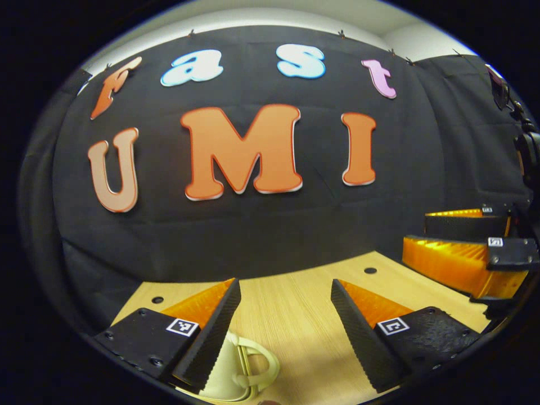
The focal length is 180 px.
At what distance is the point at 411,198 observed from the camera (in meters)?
0.736

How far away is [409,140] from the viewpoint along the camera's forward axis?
63.1cm

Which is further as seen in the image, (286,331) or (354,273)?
(354,273)

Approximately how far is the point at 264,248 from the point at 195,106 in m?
0.656

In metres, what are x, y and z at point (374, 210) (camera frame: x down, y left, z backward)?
(0.040, -0.488, -0.728)

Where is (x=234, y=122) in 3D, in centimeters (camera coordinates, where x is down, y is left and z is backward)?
(-29.9, 12.3, -52.5)

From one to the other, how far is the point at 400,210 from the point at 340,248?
1.323ft

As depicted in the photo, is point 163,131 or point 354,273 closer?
point 163,131

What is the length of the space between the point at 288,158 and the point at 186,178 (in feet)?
1.171

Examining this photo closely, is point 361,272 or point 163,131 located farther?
point 361,272

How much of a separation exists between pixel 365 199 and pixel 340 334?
0.622 meters

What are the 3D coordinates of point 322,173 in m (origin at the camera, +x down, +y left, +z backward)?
(-0.123, -0.192, -0.634)

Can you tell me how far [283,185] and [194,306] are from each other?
558mm

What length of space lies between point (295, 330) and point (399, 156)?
927mm

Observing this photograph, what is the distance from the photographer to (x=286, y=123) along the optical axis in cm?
55.0

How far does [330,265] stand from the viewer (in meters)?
0.784

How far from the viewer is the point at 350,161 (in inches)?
24.85

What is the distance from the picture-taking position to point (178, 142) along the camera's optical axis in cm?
51.3

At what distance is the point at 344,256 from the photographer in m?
0.792

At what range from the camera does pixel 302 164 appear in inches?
24.19

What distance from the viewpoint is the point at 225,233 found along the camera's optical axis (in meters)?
0.640
